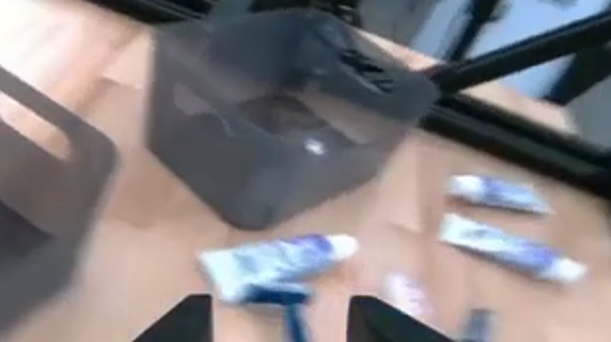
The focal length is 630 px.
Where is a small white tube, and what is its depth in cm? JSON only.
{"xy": [522, 253], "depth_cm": 47.3}
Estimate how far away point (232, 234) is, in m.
0.41
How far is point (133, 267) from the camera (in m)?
0.37
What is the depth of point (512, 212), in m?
0.54
